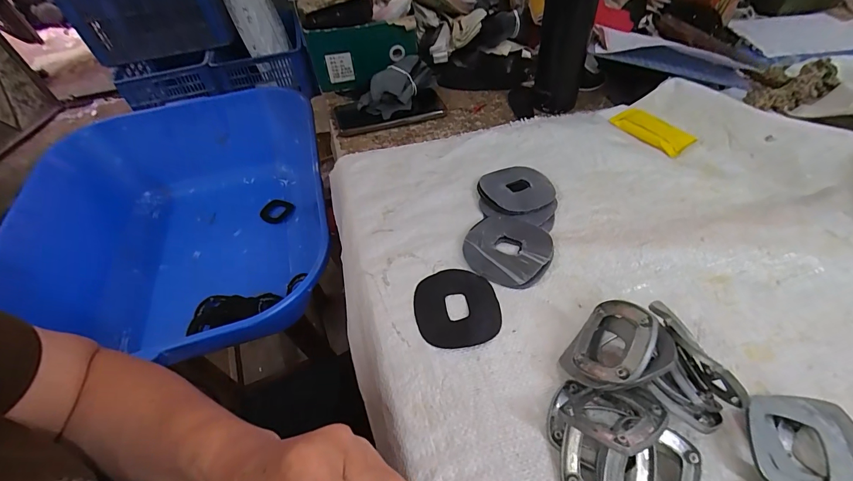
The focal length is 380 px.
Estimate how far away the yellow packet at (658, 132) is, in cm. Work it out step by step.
Edge pixels: (617, 113), (685, 148)
Actual size ~ 10.1 cm
Size in the image = sqrt((685 - 617)**2 + (148 - 113)**2) = 76 px
Distance = focal length * actual size / size in the image = 380 * 10.1 / 76 = 50.5 cm
